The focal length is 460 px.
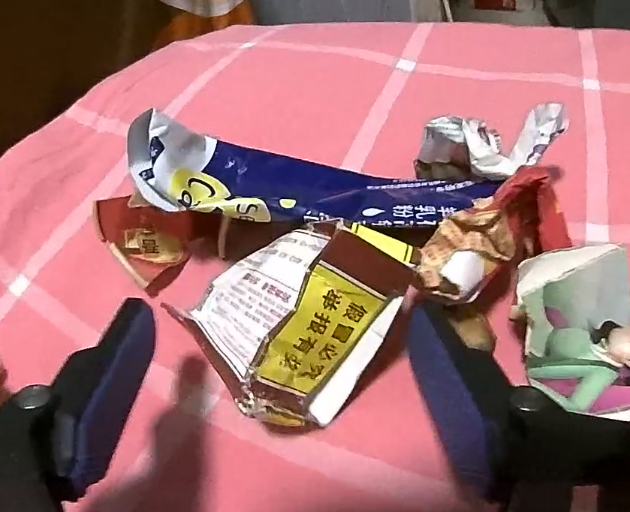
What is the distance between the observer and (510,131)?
0.191 metres

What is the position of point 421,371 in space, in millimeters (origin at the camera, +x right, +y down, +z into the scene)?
(26, 29, 109)

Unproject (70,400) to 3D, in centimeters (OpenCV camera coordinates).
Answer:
(-4.5, 2.9, 7.5)

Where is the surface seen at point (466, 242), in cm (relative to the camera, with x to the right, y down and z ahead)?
(4.0, -0.3, 11.6)

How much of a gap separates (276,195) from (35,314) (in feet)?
0.364

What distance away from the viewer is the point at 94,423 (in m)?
0.076

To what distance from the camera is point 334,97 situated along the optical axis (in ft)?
0.750

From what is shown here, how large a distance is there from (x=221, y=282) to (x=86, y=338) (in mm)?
58

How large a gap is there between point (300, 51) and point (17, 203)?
0.185m

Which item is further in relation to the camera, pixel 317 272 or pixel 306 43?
pixel 306 43

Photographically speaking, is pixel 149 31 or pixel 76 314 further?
pixel 149 31

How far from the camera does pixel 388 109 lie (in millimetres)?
219

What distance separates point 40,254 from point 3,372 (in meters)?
0.059

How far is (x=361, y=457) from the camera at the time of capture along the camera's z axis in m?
0.116

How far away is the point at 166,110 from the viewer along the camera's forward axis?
0.771ft

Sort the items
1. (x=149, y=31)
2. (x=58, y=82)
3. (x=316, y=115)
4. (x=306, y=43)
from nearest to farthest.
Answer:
1. (x=316, y=115)
2. (x=306, y=43)
3. (x=58, y=82)
4. (x=149, y=31)

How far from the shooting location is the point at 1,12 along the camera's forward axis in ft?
0.747

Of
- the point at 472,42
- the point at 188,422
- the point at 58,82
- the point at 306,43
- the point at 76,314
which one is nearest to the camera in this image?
the point at 188,422

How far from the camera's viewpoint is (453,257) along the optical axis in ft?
0.377

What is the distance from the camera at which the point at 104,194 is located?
20.3cm

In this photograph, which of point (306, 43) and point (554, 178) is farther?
point (306, 43)

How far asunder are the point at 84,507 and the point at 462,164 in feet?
0.566

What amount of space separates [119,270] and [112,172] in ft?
0.209
